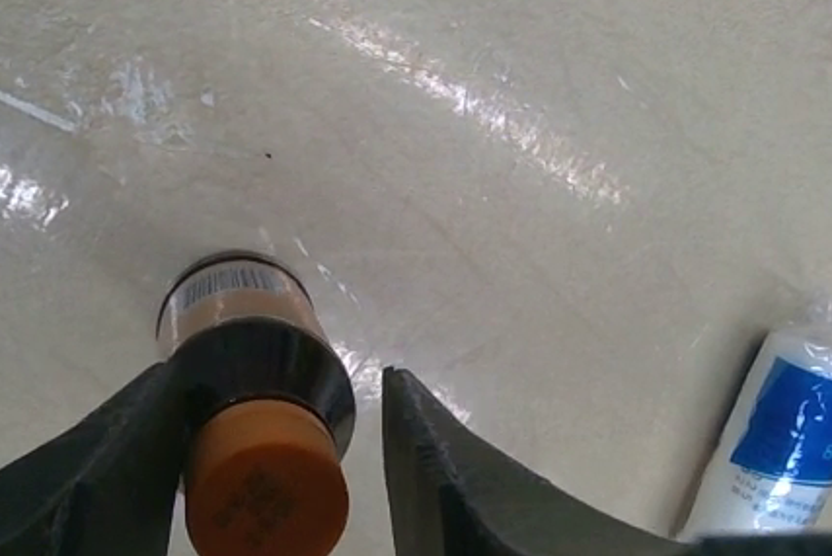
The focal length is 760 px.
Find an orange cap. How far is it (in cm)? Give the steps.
Location: (264, 480)
Edges: (186, 492), (347, 492)
Apparent size = 347 - 186 = 161 px
Physical size ≈ 2.6 cm
Depth = focal length × physical size / apparent size = 760 × 2.6 / 161 = 12.3 cm
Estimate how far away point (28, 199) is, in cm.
20.4
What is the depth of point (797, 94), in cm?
23.0
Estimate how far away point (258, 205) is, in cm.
21.4
